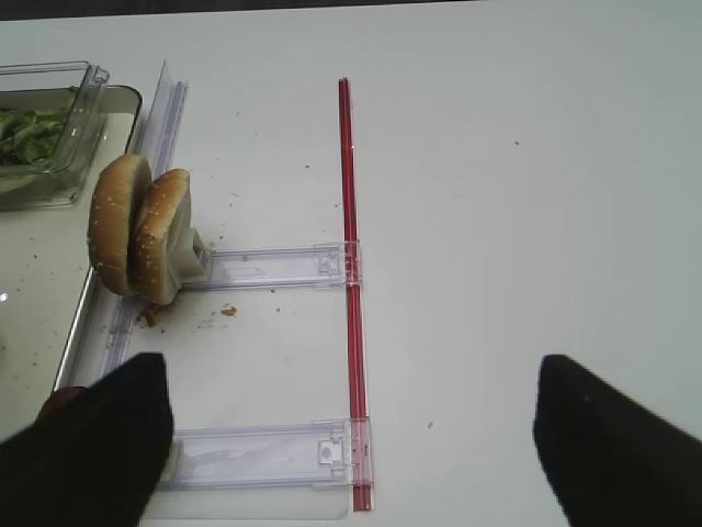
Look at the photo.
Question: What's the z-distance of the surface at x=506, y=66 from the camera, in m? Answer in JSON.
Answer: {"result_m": 0.523}

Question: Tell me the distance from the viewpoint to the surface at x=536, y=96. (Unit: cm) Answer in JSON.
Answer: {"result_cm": 49.6}

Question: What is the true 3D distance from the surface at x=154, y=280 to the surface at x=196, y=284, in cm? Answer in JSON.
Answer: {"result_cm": 6.2}

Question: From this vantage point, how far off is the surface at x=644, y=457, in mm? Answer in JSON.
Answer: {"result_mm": 79}

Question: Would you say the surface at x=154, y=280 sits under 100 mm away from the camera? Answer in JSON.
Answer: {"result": false}

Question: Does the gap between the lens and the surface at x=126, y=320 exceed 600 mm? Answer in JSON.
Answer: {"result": false}

